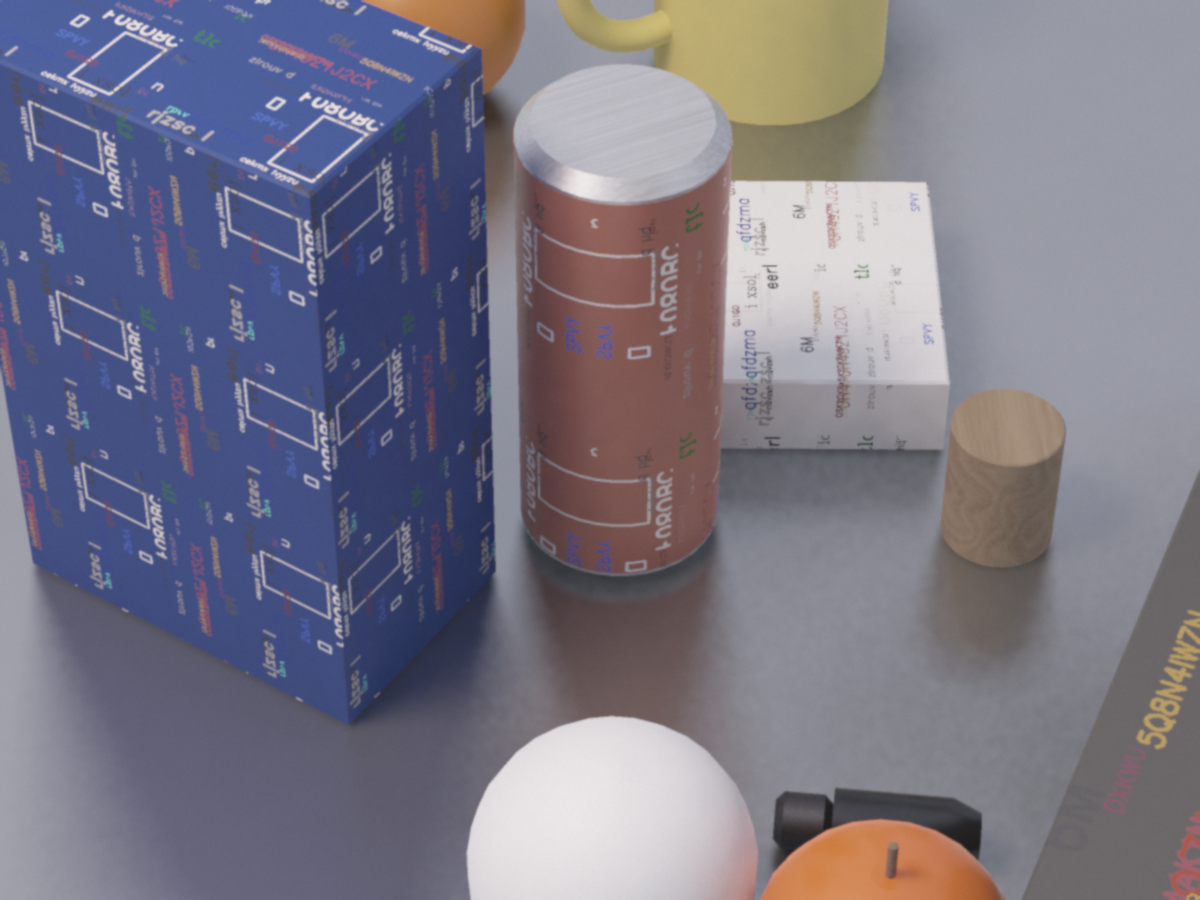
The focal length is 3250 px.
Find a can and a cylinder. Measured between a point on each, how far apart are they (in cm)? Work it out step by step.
Can: pixel (621, 315), depth ~ 79.3 cm
Cylinder: pixel (1002, 477), depth ~ 84.0 cm
Offset in the image plane ~ 10.7 cm
Depth offset = 84.0 - 79.3 = 4.7 cm
Straight-line distance = sqrt(offset in the image plane**2 + depth offset**2) = sqrt(10.7**2 + 4.7**2) = 11.7 cm
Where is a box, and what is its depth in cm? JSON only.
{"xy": [833, 318], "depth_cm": 89.7}
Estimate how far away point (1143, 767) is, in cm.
68.5
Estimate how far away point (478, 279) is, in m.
0.787
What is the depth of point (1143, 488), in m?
0.886
